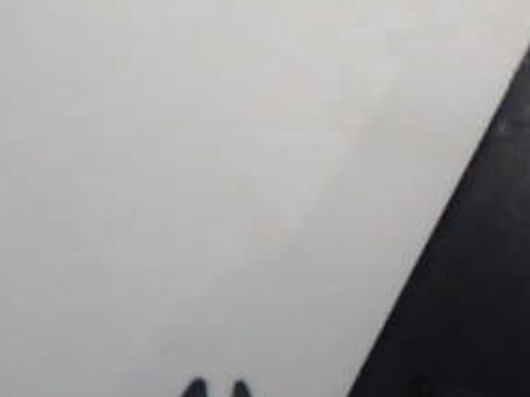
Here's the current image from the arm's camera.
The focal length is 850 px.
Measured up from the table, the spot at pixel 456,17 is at zero centimetres.
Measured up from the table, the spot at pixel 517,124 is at three centimetres.
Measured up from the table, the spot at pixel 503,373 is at three centimetres.
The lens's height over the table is fifteen centimetres.
